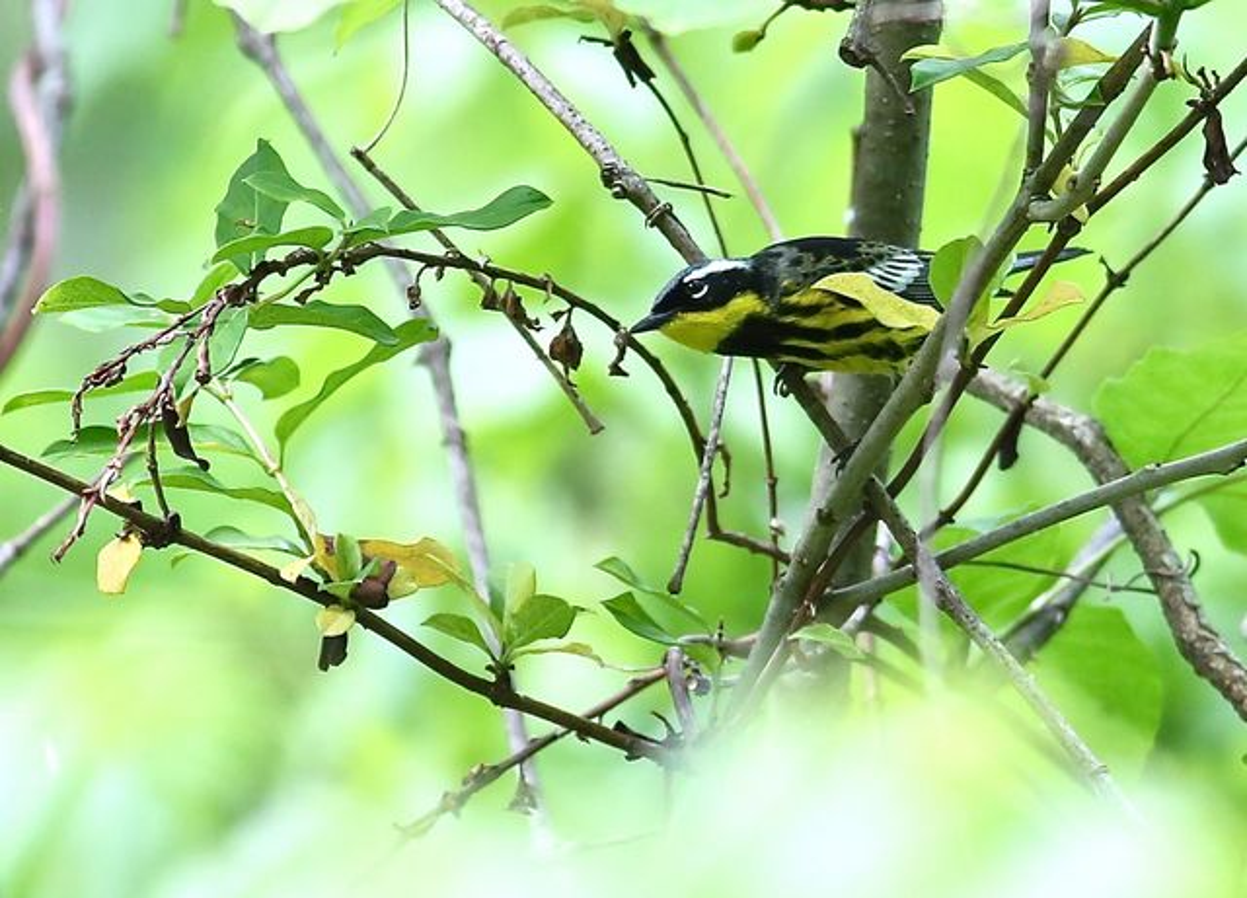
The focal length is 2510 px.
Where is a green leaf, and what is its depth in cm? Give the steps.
Location: (110, 443)
Endpoints: (43, 450), (246, 441)
Size in the image = √((246 − 43)² + (450 − 441)²) = 203 px
True size ≈ 4.2 cm
Distance from the camera = focal length × true size ÷ size in the image = 2510 × 4.2 ÷ 203 = 51.9 cm
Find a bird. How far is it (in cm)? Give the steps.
Location: (809, 304)
Endpoints: (630, 328), (1082, 254)
Size in the image = √((1082 − 630)² + (328 − 254)²) = 458 px
True size ≈ 12.2 cm
Distance from the camera = focal length × true size ÷ size in the image = 2510 × 12.2 ÷ 458 = 66.9 cm
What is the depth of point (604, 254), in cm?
80.5
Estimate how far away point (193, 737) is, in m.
0.70
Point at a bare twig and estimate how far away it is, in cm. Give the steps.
Location: (427, 353)
Endpoints: (240, 20), (538, 826)
Size in the image = √((538 − 240)² + (826 − 20)²) = 859 px
True size ≈ 24.0 cm
Distance from the camera = focal length × true size ÷ size in the image = 2510 × 24.0 ÷ 859 = 70.1 cm
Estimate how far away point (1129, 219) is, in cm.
85.2
